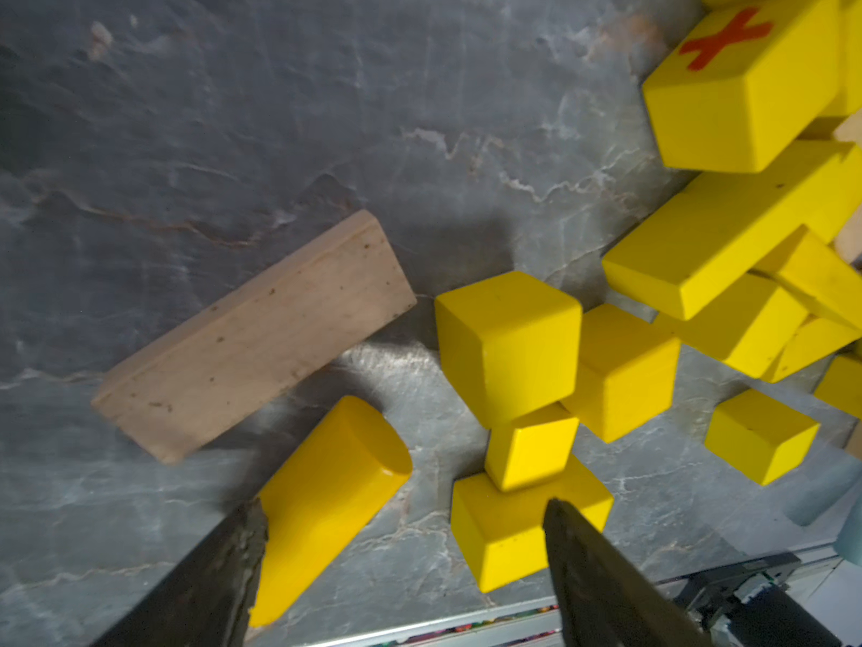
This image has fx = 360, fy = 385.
Question: Would a leftward sideways sweep of the gripper, in the camera's view, be the direction that could clip the yellow cuboid seen at (505, 527)?
Answer: no

Question: If you numbered the yellow rounded block seen at (327, 494) and the yellow cuboid seen at (505, 527) from right to left, which would get number 1: the yellow rounded block seen at (327, 494) or the yellow cuboid seen at (505, 527)?
Answer: the yellow cuboid

